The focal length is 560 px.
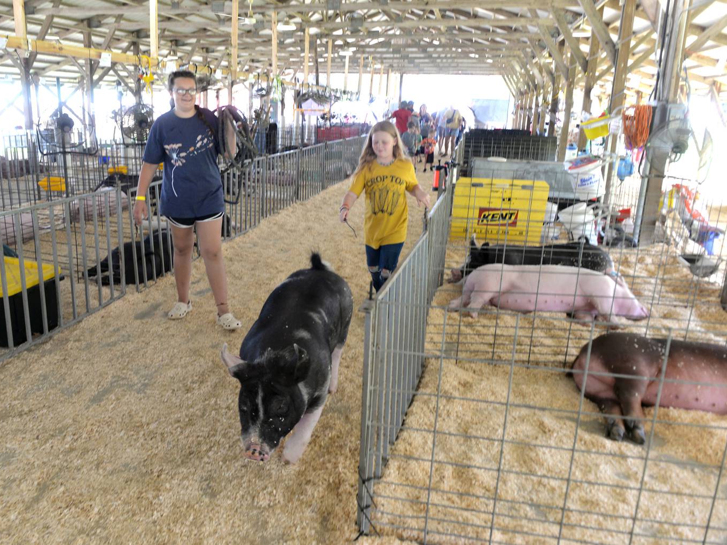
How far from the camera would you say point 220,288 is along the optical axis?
3.96 m

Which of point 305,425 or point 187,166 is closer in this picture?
point 305,425

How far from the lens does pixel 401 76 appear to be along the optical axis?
3075 centimetres

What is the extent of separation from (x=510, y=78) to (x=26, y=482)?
27.6m

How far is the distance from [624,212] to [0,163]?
855 cm

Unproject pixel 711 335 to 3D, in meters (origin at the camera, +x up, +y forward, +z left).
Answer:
(-0.44, 3.92, -2.45)

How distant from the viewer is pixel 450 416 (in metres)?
2.85

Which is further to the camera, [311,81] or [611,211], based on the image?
[311,81]

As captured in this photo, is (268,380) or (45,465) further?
(45,465)

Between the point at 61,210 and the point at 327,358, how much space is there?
21.8ft

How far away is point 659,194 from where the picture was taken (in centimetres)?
632

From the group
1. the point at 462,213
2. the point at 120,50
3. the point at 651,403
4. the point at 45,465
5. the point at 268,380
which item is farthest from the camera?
the point at 120,50

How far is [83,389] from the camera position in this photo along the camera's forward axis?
125 inches

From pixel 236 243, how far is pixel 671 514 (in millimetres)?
5235

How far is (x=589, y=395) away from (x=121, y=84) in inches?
685

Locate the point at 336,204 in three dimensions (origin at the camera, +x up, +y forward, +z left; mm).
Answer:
(1130, 9270, 450)

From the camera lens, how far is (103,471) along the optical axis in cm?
249

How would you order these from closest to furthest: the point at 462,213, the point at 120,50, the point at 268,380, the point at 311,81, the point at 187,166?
the point at 268,380 → the point at 187,166 → the point at 462,213 → the point at 120,50 → the point at 311,81

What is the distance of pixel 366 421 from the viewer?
206 cm

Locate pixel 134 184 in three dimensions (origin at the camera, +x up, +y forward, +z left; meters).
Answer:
(1.12, 7.19, 2.92)

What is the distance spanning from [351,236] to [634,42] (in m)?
9.67

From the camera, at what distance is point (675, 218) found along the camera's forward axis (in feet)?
23.4

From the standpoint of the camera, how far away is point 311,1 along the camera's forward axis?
12979 mm
